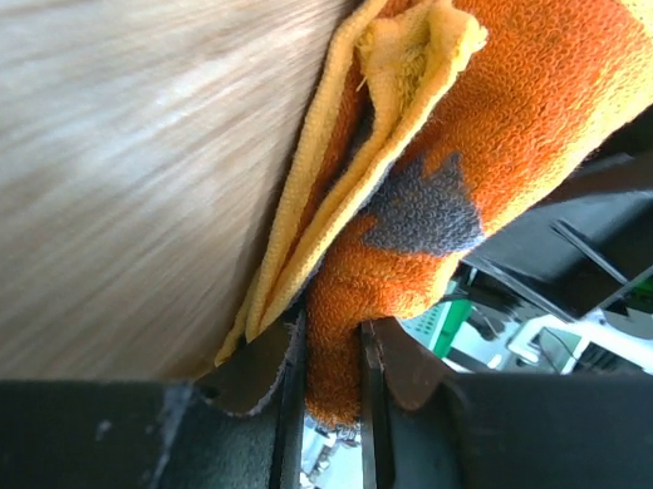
1. Looking at this photo, what's the depth of the surface at (30, 458)? Reply in plain English.
3.2 centimetres or so.
2. Checking: how far is the surface at (442, 201) from the surface at (244, 63)? Reply in plain English.
That's roughly 5.5 centimetres.
3. checking depth order, the surface at (442, 201) or the surface at (181, 151) nearer the camera? Reply in plain English.
The surface at (181, 151).
4. From this vantage point, how far off is the surface at (175, 238)? Reply in plain English.
Its depth is about 7.3 centimetres.
5. What margin of depth does the surface at (407, 278) have over the surface at (244, 63)? Reply in plain English.
4.6 centimetres more distance.
6. 5 centimetres — is the surface at (106, 331) closer than that to the camera? Reply YES or NO.
NO
